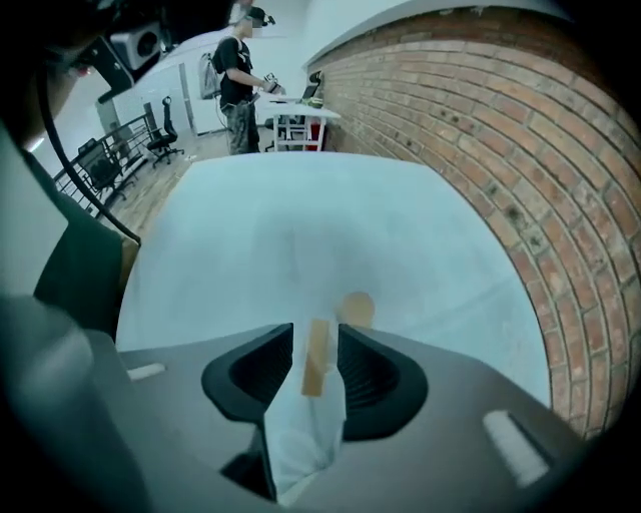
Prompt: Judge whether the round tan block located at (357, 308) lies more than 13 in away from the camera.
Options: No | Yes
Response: No

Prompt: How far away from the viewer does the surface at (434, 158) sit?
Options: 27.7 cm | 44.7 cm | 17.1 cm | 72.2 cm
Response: 44.7 cm

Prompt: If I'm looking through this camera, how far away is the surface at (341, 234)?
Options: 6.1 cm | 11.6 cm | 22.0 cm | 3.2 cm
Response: 22.0 cm

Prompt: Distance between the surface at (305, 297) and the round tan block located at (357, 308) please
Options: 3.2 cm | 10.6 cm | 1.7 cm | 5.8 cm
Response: 5.8 cm

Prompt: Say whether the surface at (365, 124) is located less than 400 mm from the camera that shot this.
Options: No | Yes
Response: No

